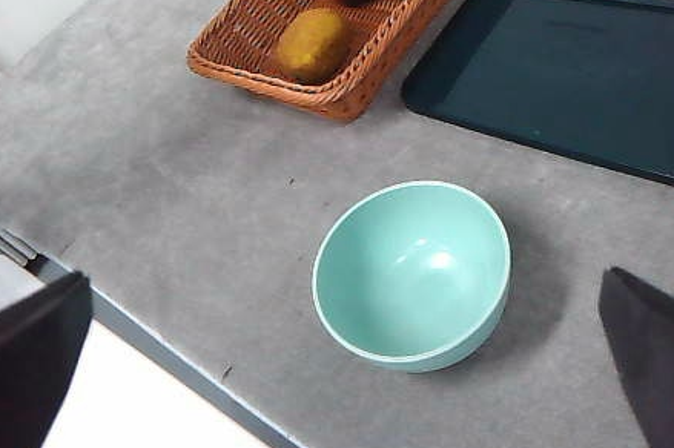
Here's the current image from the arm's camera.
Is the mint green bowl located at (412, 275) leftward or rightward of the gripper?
The answer is right.
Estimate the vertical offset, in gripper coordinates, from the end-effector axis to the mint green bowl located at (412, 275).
The gripper should go 186 mm down.
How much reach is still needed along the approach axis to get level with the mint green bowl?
About 286 mm along the axis.
